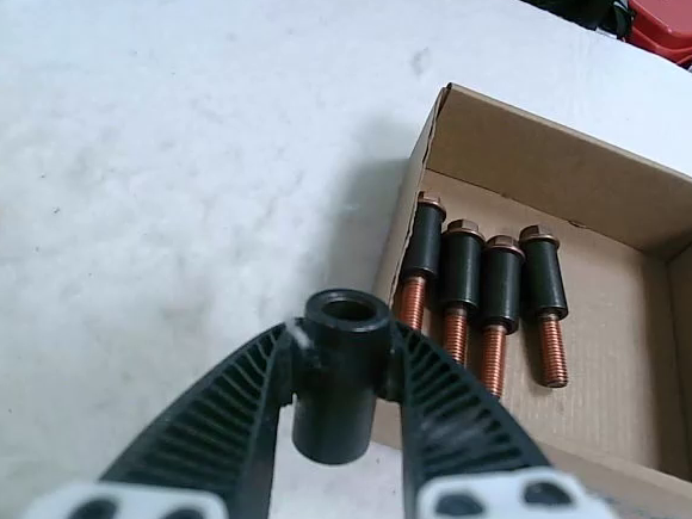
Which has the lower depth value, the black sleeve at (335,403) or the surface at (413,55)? The black sleeve at (335,403)
